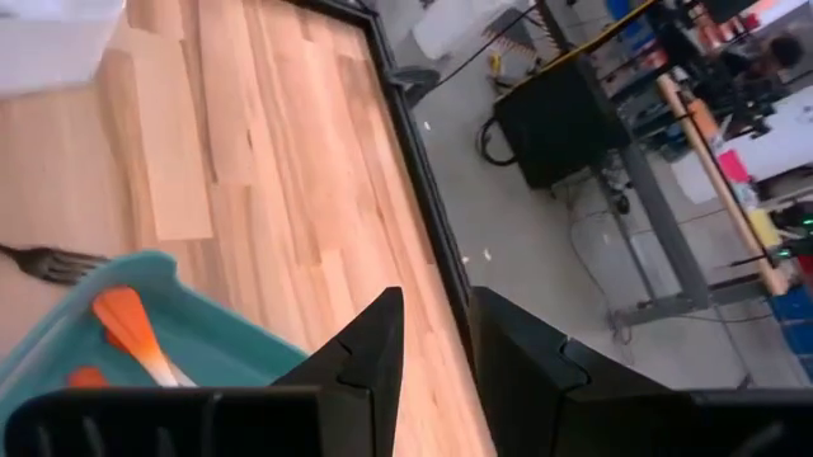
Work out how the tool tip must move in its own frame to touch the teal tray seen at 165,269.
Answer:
left: 15.5 cm, down: 5.3 cm, forward: 12.7 cm
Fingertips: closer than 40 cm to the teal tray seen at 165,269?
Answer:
yes
